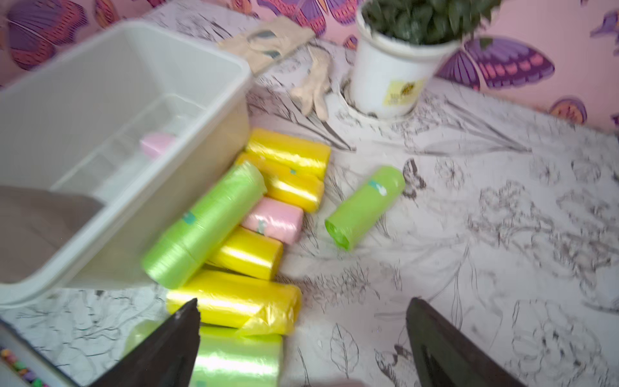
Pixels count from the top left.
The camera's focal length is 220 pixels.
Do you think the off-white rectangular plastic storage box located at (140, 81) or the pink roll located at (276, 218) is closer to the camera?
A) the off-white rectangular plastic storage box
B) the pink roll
B) the pink roll

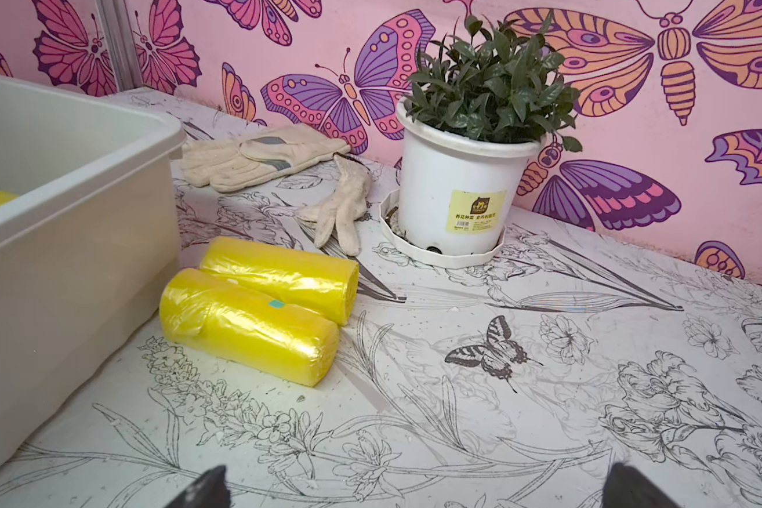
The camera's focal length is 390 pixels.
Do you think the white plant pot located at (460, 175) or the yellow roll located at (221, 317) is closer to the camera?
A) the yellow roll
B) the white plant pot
A) the yellow roll

